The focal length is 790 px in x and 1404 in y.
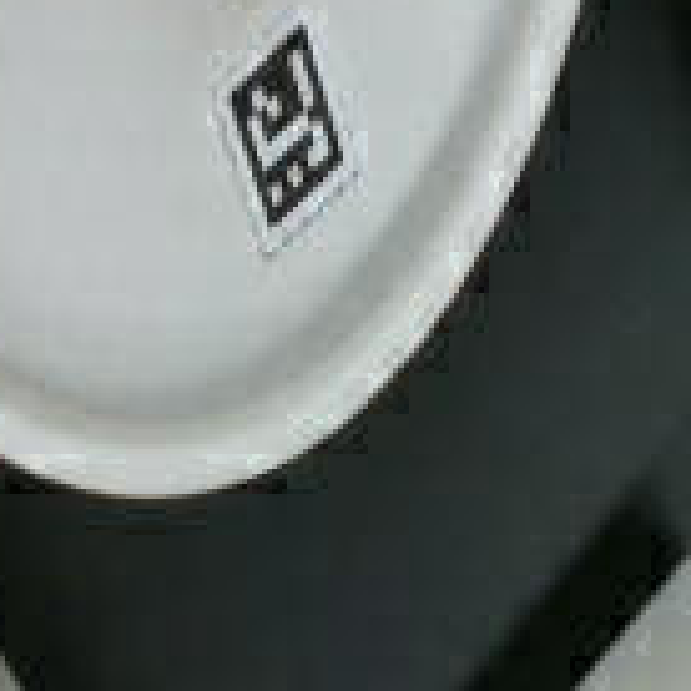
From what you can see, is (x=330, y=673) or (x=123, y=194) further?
(x=330, y=673)

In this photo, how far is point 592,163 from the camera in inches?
7.58

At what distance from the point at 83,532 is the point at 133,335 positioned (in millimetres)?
33

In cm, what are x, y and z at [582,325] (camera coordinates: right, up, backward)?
(5.9, 0.3, -19.8)

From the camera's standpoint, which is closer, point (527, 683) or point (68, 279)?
point (68, 279)

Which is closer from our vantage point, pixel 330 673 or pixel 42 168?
pixel 42 168

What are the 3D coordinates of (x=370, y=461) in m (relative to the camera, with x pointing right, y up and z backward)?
(0.006, -0.016, -0.200)

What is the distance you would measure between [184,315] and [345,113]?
0.05 metres

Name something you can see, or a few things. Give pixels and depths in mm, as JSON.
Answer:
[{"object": "disc", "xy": [168, 153], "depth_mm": 186}]

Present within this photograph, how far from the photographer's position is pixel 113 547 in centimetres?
20.0

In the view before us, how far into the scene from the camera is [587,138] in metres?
0.19

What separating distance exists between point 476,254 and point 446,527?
0.144 ft

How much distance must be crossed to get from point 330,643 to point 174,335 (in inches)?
2.39

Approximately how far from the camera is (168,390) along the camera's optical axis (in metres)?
0.19

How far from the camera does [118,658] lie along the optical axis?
205 millimetres

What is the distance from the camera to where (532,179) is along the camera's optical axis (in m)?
0.19

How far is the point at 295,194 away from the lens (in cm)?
18.8

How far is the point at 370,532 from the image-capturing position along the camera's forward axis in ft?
0.67
